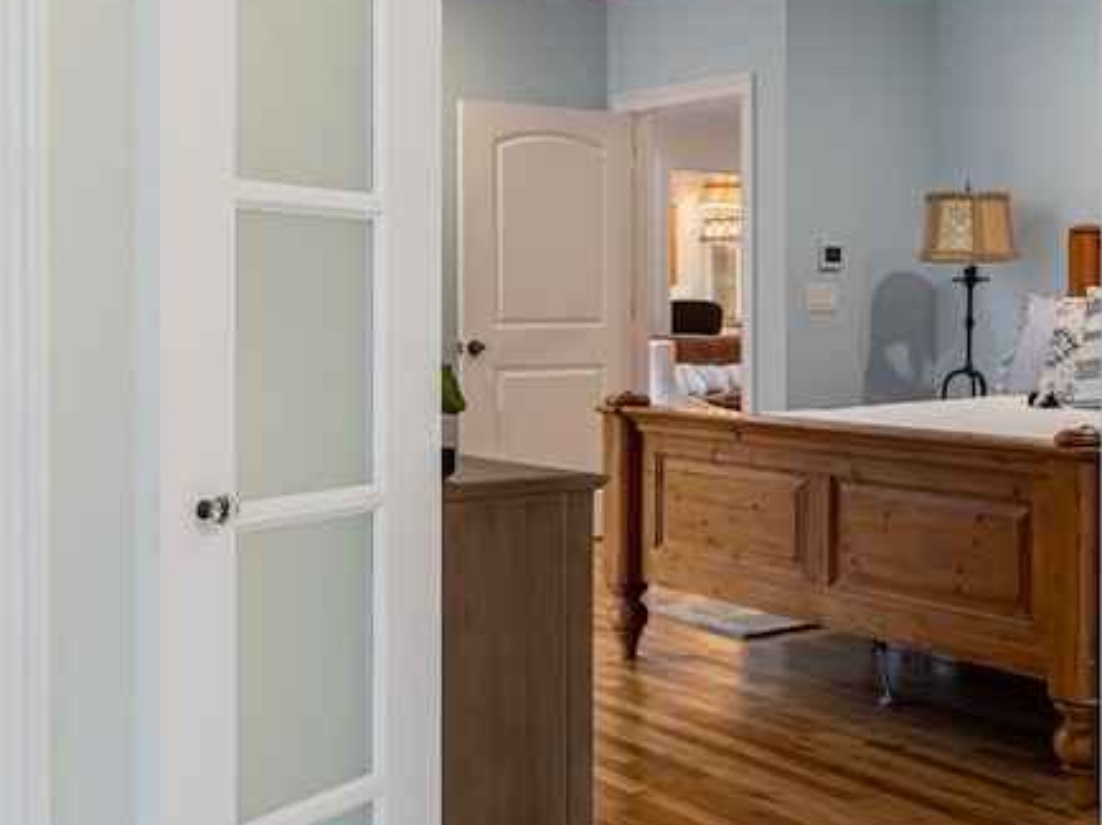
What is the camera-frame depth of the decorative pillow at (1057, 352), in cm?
543.8
